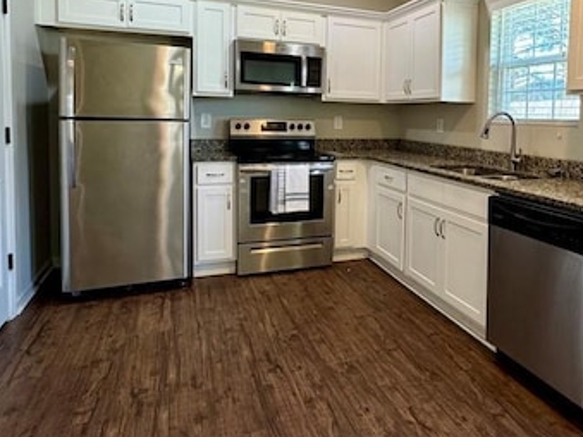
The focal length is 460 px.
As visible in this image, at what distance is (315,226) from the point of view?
3.83 metres

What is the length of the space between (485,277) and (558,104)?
118cm

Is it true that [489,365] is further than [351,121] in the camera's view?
No

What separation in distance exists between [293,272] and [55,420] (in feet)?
6.41

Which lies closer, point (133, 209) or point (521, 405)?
point (521, 405)

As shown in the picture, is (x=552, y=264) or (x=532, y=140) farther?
(x=532, y=140)

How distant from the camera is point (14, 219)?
3076mm

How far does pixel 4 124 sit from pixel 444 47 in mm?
2870

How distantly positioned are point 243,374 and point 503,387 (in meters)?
1.25

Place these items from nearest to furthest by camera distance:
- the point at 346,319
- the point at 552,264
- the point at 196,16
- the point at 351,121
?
the point at 552,264
the point at 346,319
the point at 196,16
the point at 351,121

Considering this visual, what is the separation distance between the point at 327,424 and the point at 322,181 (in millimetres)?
2048

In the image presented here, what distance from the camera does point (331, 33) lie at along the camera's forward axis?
3.86m

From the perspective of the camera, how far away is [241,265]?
378 cm

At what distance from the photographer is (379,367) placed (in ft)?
8.02

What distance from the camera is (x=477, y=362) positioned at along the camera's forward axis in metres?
2.43

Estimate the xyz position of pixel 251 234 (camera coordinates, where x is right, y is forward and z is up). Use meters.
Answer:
(-0.27, 3.73, -0.09)

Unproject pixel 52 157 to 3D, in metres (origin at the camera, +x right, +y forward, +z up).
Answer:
(-1.73, 3.68, 0.49)

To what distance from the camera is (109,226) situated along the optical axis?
3384 millimetres

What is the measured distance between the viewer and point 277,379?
2.40m

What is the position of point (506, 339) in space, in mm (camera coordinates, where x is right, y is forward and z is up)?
(1085, 2276, -592)

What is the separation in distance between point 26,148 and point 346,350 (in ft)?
8.08

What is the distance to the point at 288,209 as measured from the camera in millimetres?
3714

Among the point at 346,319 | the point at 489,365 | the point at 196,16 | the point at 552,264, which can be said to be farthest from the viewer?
the point at 196,16
